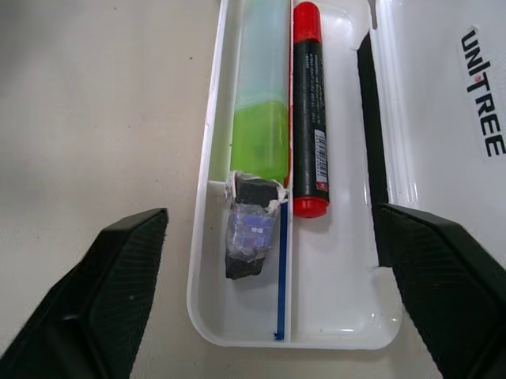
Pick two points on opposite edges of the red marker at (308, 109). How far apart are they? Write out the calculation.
Real size ≈ 1.6 cm
Endpoints: (292, 110), (325, 109)
Size in pixels = √((325 - 292)² + (110 - 109)²) = 33 px
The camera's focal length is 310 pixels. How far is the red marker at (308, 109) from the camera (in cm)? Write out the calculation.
Depth = focal length · real size / size in pixels = 310 · 1.6 / 33 = 15.0 cm
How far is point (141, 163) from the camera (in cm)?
14.9
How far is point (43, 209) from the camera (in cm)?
13.4
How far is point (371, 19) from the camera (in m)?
0.18
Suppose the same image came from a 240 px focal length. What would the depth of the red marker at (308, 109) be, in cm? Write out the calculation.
Depth = focal length · real size / size in pixels = 240 · 1.6 / 33 = 11.6 cm
